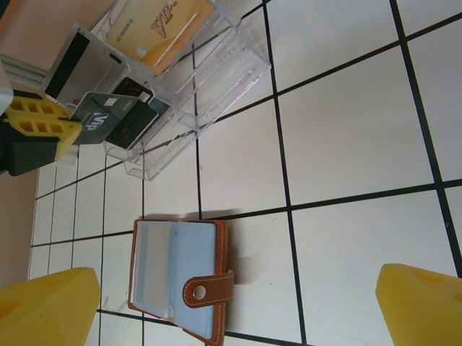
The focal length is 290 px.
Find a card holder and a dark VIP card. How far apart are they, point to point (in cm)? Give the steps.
Card holder: at (177, 274), depth ≈ 27.7 cm
Dark VIP card: at (99, 119), depth ≈ 28.0 cm
Gap in the image plane ≈ 17.0 cm
Depth gap = 28.0 - 27.7 = 0.3 cm
Total distance = sqrt(gap in the image plane^2 + depth gap^2) = sqrt(17.0^2 + 0.3^2) = 17.0 cm
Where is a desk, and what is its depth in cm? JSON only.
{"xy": [346, 144], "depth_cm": 20.4}
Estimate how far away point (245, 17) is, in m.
0.287
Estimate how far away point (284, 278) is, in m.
0.220
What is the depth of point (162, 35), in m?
0.260
